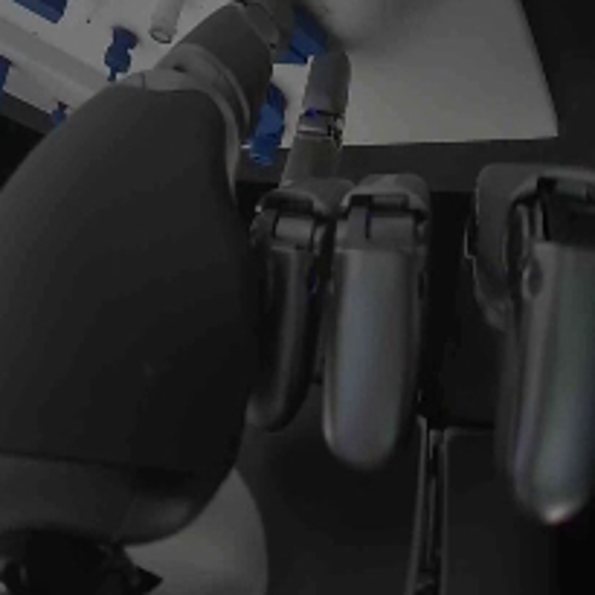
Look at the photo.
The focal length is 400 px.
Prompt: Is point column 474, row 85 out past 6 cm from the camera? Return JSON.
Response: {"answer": true}

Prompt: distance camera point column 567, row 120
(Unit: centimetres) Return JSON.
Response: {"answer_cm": 14.9}

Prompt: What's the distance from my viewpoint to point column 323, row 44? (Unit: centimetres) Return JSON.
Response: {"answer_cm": 12.7}

